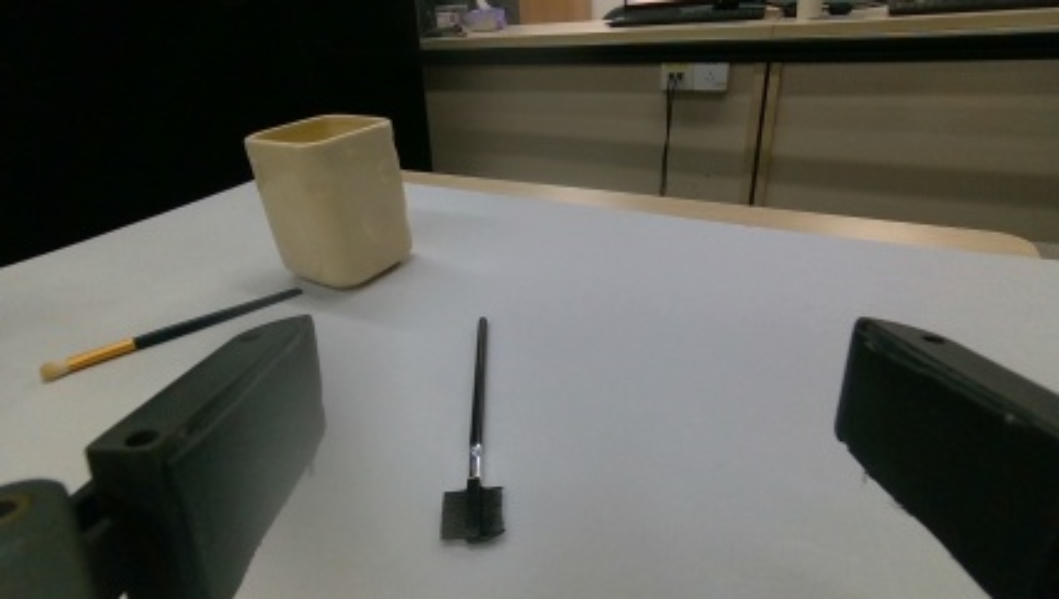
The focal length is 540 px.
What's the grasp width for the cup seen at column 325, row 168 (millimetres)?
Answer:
~98 mm.
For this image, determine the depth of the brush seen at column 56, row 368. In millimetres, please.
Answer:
~328 mm.
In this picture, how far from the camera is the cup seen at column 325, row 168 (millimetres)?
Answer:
~354 mm.
